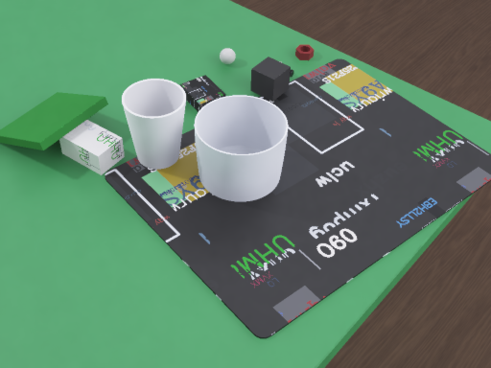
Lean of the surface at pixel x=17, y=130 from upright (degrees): 69°
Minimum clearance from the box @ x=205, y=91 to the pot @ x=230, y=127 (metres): 0.08 metres
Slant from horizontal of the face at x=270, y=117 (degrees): 88°
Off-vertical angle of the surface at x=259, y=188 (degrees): 4°
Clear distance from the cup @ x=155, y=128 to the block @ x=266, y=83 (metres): 0.16 metres
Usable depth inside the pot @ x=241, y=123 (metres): 0.08 metres
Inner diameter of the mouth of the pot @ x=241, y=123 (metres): 0.11 metres
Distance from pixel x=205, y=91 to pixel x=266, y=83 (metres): 0.09 metres
